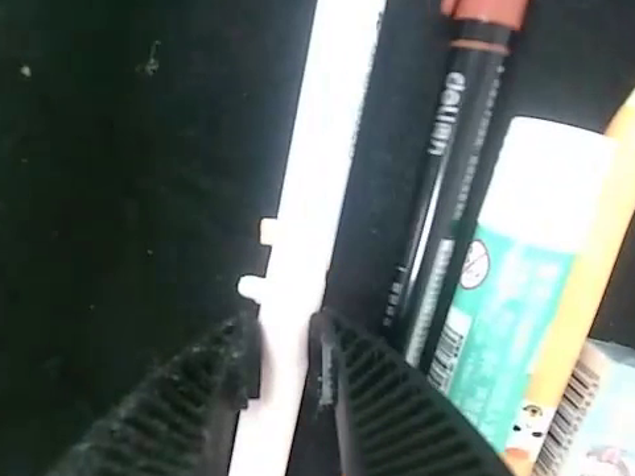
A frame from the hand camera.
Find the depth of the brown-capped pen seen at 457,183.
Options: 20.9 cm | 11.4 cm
11.4 cm
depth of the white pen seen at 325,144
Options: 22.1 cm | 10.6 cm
10.6 cm
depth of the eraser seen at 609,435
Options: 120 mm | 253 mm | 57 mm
120 mm
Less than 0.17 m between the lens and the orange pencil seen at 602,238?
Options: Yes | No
Yes
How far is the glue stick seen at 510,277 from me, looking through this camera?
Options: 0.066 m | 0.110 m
0.110 m
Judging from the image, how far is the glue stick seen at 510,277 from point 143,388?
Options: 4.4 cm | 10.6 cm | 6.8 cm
6.8 cm
